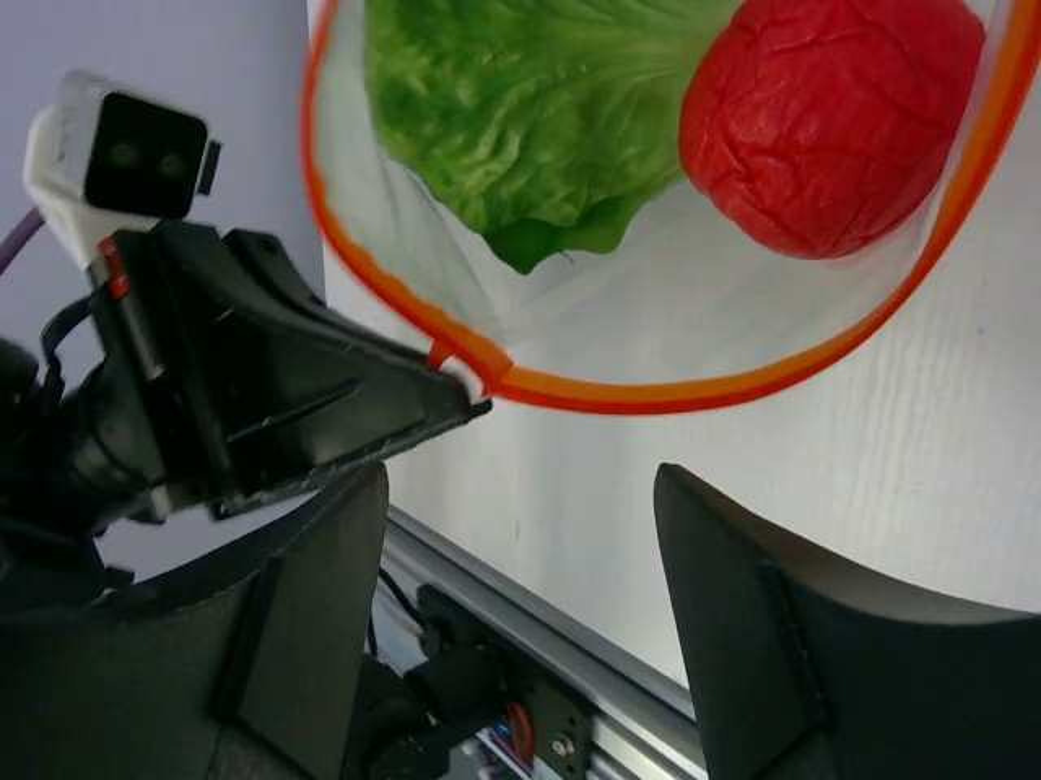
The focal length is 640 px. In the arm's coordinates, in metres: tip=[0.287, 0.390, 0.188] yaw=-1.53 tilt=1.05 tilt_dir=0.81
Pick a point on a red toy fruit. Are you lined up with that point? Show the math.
Red toy fruit: at (830, 124)
Where the gripper would land, going straight down: (850, 381)
Error right in the image ≈ 0.033 m, after correcting for the viewing angle (in raw pixels, the point is left of the landing spot)
Error up in the image ≈ 0.080 m
Image right, in the arm's axes = (cos(yaw), sin(yaw)) = (cos(-1.53), sin(-1.53)) = (0.041, -0.999)
Image up, in the arm's axes = (-sin(yaw), cos(yaw)) = (0.999, 0.041)
Move = error right × image right + error up × image up = 0.033 × (0.041, -0.999) + 0.080 × (0.999, 0.041) = (0.081, -0.030) m
Target = tip + move = (0.287, 0.390) + (0.081, -0.030) = (0.368, 0.360) m
Distance to move = √(0.081² + (-0.030)²) = 0.086 m
Lined up (within 0.02 m)? 0.086 ≥ 0.02, so no
